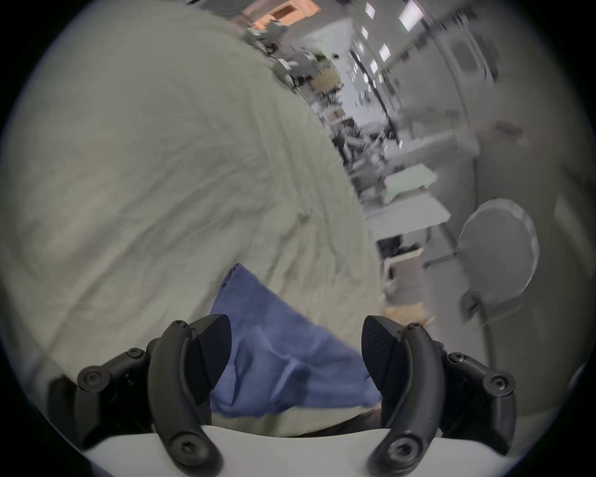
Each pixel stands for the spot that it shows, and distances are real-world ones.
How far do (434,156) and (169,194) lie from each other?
282.91 inches

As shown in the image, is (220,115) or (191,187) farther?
(220,115)

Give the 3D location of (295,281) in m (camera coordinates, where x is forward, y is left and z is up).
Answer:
(0.207, 0.002, -0.051)

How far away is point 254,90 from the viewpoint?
238 millimetres

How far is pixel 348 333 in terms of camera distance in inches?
13.65

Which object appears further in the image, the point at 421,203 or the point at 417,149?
the point at 417,149

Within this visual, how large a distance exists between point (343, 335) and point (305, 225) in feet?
0.774

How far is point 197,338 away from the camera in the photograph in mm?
66

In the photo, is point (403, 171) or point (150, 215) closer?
point (150, 215)

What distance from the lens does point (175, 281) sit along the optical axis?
0.092 metres

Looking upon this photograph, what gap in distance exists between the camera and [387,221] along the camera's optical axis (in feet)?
10.633

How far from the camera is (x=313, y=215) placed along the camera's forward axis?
1.025 ft

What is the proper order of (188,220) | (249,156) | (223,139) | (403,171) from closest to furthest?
(188,220)
(223,139)
(249,156)
(403,171)

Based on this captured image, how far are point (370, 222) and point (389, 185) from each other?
49.39 inches

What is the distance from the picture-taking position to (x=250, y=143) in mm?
195

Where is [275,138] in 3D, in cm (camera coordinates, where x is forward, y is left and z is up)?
(25.6, 3.6, 16.3)

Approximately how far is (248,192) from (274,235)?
0.055 meters

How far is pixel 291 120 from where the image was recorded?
36.3 cm

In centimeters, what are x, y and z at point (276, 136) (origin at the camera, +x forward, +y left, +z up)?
(26.3, 3.6, 17.2)

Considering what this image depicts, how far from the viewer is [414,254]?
1.331 metres

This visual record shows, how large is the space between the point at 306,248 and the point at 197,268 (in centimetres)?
16.8

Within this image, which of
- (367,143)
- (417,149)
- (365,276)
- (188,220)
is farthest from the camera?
(417,149)

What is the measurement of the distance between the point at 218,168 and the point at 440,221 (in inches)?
132.15
